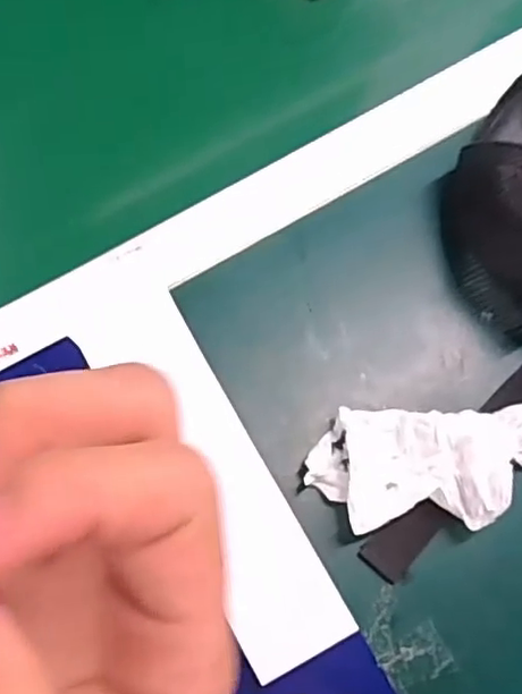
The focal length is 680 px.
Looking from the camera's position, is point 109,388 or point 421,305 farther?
point 421,305

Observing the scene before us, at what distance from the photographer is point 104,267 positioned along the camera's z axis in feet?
1.311

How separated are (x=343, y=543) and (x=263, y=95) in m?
0.878

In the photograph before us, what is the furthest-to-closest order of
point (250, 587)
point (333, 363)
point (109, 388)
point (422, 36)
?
point (422, 36) > point (333, 363) > point (250, 587) > point (109, 388)

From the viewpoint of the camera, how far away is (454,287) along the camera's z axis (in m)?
0.446

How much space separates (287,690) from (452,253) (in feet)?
0.917

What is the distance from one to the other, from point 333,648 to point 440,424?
0.137 metres

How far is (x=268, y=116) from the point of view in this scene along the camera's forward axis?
112.0cm

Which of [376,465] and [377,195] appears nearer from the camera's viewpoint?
[376,465]

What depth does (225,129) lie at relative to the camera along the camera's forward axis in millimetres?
1086

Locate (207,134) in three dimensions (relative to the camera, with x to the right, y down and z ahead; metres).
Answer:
(-0.086, -0.311, 1.074)

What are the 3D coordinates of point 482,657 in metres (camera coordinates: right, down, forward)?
(0.121, 0.170, 0.365)

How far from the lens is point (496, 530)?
393 millimetres

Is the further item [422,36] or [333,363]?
[422,36]

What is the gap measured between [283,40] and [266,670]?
3.224 feet

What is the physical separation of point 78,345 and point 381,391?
182 mm

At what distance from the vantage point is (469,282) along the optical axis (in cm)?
44.6

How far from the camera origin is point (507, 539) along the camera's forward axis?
39.4 cm

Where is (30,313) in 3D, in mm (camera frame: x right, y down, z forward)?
(-136, -19, 395)

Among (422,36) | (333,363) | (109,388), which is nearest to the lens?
(109,388)

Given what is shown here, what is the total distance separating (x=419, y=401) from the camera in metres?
0.417

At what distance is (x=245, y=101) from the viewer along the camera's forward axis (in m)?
1.078

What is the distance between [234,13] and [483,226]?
70.5 cm
